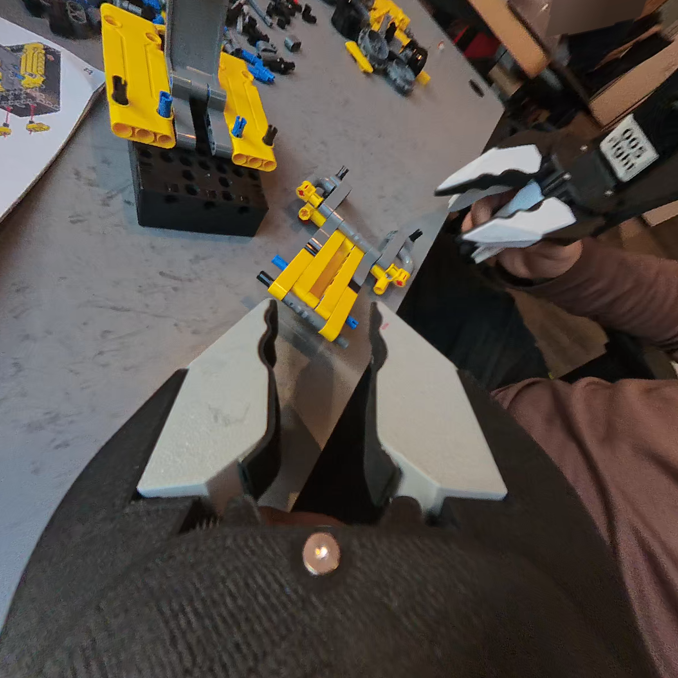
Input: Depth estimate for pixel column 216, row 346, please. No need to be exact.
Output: About 10 centimetres from the camera.
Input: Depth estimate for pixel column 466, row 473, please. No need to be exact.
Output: About 7 centimetres from the camera.
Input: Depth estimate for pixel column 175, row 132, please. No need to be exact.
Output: About 13 centimetres from the camera.
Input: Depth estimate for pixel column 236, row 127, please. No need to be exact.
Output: About 15 centimetres from the camera.
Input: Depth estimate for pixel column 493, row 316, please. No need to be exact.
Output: About 44 centimetres from the camera.
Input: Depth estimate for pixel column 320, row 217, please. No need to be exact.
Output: About 19 centimetres from the camera.
